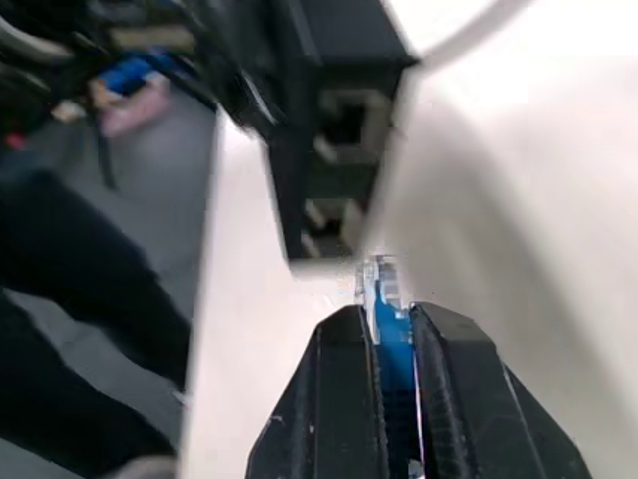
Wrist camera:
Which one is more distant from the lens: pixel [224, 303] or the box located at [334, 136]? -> Pixel [224, 303]
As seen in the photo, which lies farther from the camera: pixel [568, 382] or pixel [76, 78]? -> Pixel [76, 78]
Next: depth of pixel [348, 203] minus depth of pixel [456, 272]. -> About -93 mm
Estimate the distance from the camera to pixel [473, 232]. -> About 241 mm
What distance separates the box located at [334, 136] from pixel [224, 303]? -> About 174 mm
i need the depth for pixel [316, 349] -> About 76 mm
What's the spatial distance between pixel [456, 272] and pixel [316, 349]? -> About 164 mm
